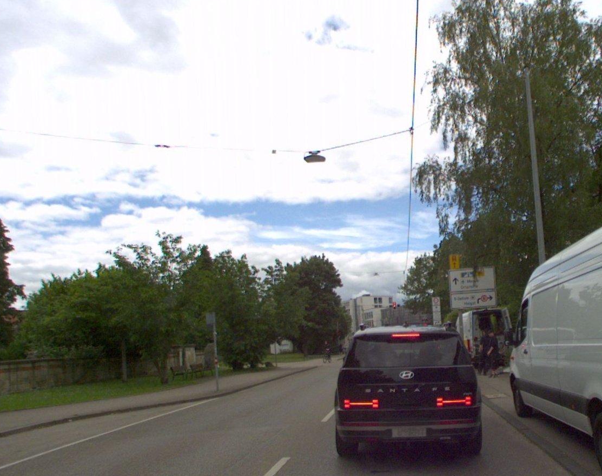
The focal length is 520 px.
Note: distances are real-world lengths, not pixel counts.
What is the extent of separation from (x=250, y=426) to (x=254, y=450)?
8.64 feet

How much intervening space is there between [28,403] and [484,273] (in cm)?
1752

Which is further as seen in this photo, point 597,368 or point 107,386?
point 107,386

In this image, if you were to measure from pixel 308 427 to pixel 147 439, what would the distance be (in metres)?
2.94

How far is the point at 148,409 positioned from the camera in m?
16.1

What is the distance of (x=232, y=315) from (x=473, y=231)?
683 inches

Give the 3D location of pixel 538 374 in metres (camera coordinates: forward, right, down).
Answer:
(7.02, 3.49, 1.92)

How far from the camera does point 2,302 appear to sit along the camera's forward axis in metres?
51.2

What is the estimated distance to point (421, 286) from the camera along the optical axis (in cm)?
6233

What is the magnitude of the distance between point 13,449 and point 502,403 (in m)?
9.60

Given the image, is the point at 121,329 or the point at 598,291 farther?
the point at 121,329

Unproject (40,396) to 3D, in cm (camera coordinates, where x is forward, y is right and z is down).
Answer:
(2067, -934, 587)

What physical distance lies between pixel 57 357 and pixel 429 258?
45382 mm

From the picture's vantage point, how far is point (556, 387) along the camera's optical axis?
621cm

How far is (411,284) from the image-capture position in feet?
201

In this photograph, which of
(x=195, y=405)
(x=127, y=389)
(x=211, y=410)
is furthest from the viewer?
(x=127, y=389)

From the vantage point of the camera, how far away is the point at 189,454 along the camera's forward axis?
24.5 feet

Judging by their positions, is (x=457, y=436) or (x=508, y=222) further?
(x=508, y=222)

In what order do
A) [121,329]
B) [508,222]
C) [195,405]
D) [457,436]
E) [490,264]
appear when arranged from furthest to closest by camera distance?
[121,329]
[490,264]
[508,222]
[195,405]
[457,436]

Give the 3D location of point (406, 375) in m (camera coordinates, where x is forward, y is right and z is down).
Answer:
(5.75, 1.21, 1.54)

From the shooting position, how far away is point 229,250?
33108mm

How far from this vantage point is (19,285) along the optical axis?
5412 centimetres

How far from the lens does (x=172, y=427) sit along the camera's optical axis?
11.1 meters
